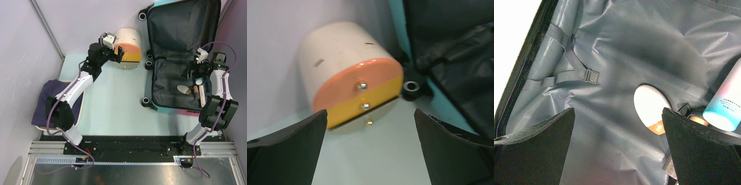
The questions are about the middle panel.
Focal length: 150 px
### Which way must you shift to be aligned with the black suitcase wheel at (411, 86): left or right?
Right.

